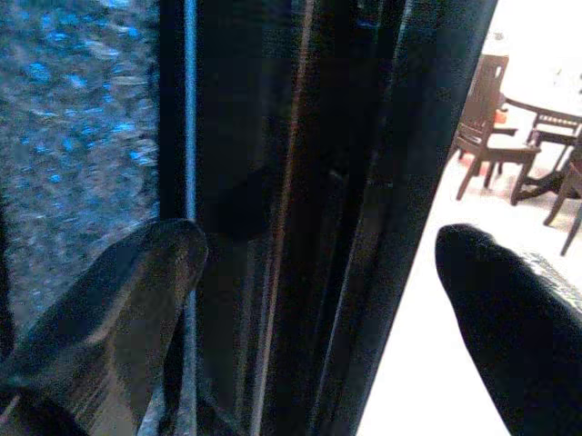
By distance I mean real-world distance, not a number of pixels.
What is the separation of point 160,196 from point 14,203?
0.038 meters

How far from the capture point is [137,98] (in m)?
0.094

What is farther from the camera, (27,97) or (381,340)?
(381,340)

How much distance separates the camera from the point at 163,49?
85mm

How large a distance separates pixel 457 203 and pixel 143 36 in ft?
0.523

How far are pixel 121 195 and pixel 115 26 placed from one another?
0.042 m

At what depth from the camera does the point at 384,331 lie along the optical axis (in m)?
0.141

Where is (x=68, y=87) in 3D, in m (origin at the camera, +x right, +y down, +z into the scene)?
(-0.051, -0.030, 0.084)

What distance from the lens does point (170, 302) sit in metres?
0.081

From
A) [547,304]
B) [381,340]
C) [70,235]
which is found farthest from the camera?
[381,340]

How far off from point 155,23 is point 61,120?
3.3cm

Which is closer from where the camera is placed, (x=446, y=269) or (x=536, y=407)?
(x=536, y=407)

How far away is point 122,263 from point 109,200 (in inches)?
1.50

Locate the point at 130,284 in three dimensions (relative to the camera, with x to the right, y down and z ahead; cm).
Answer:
(-2.8, 1.2, 6.4)

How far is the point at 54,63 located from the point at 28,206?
0.129 feet

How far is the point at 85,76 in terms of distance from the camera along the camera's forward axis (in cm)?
8.7

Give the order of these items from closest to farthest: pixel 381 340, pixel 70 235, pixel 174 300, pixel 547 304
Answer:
1. pixel 547 304
2. pixel 174 300
3. pixel 70 235
4. pixel 381 340

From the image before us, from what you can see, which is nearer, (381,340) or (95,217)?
(95,217)

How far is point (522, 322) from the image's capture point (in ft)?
0.224

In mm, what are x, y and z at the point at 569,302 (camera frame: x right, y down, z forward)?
(47, 14, 61)

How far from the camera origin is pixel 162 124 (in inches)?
3.61

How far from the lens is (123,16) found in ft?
0.273

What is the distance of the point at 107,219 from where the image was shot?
0.337ft
